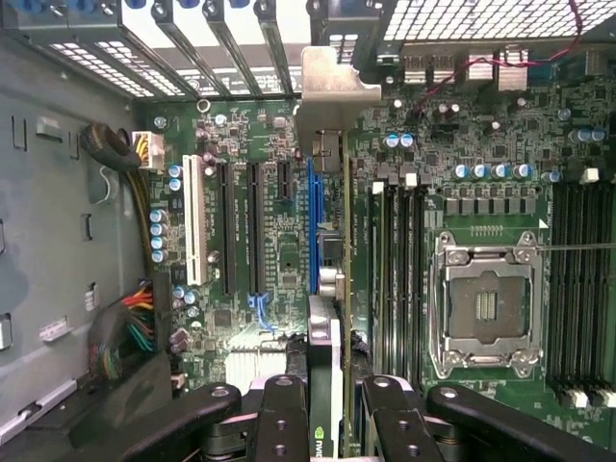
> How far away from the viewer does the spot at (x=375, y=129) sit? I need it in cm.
25.3
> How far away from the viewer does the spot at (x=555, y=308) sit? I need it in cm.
25.6
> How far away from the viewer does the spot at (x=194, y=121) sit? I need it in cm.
25.7
